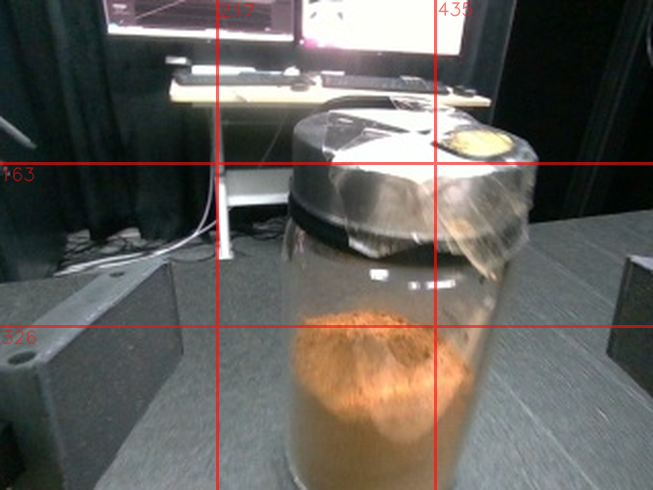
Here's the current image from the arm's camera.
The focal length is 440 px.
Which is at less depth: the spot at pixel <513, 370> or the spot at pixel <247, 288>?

spot at pixel <513, 370>

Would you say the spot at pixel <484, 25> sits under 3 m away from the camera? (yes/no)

yes

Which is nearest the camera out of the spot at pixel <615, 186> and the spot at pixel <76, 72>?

spot at pixel <615, 186>

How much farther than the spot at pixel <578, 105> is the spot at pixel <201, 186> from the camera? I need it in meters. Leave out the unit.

0.68

